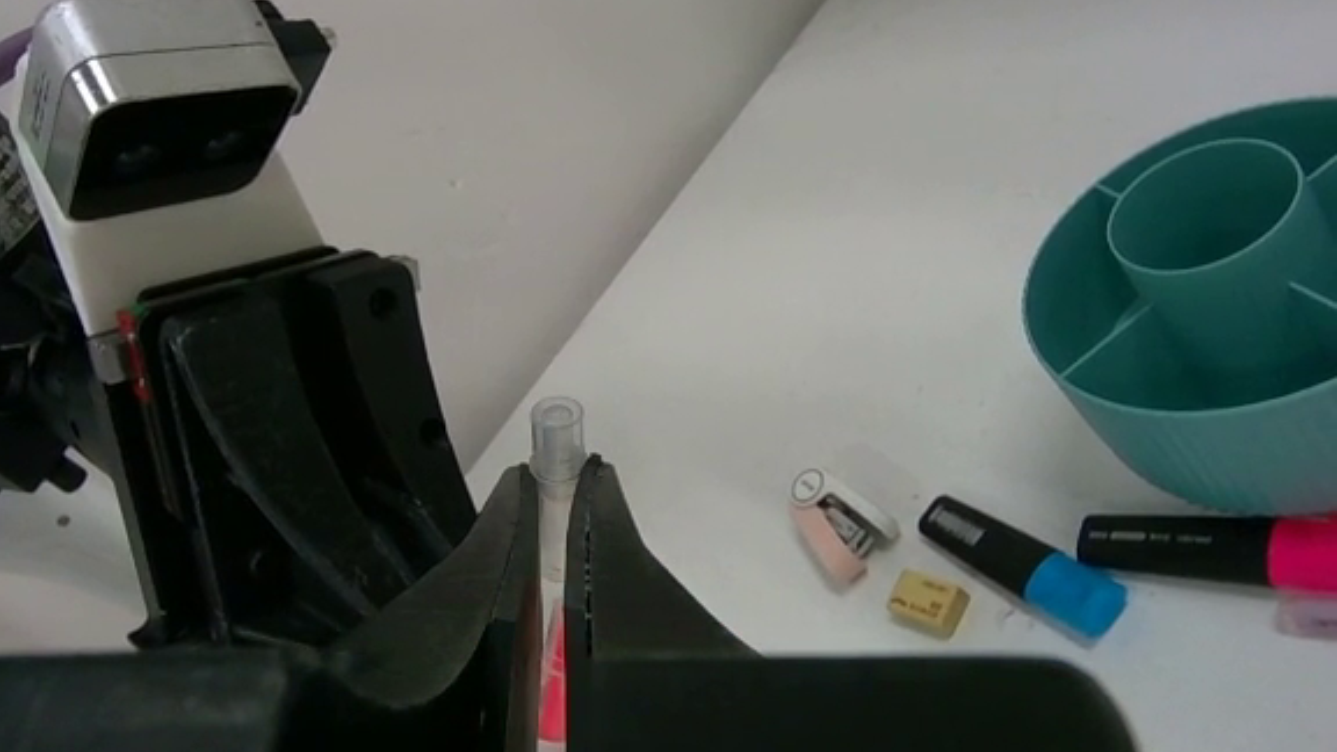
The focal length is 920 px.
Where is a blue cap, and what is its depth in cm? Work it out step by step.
Position in the image: (1071, 593)
Endpoints: (1061, 620), (1090, 569)
Apparent size = sqrt((1090 - 1061)^2 + (620 - 569)^2) = 59 px
Real size: about 2.4 cm
Distance = focal length * real size / apparent size = 920 * 2.4 / 59 = 37.4 cm
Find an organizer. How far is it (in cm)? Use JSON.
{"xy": [1180, 302], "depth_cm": 32.0}
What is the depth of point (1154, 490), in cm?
39.6
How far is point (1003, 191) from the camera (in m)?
0.578
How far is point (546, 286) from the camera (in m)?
0.901
